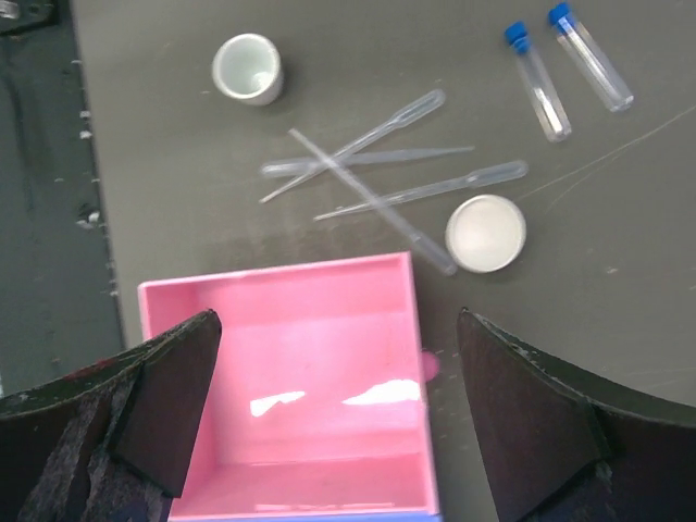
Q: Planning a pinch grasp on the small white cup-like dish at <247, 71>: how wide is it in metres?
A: Around 0.049 meters
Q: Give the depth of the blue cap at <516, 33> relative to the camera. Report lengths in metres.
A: Around 0.294 meters
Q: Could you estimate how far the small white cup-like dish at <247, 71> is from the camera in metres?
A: Around 0.312 meters
